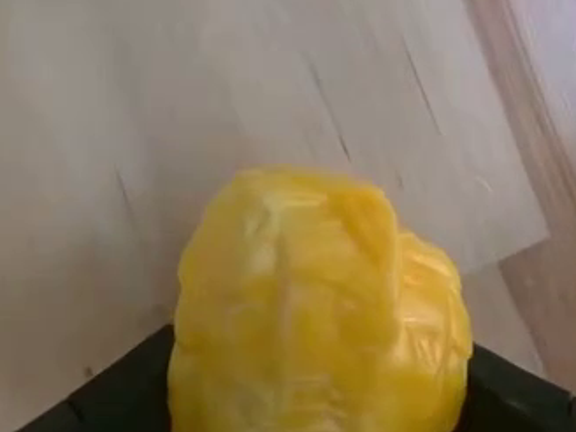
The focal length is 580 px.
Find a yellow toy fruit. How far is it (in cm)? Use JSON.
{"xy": [324, 324], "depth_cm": 7.4}
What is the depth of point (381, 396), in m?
0.075
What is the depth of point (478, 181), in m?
0.121
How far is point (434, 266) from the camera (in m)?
0.085
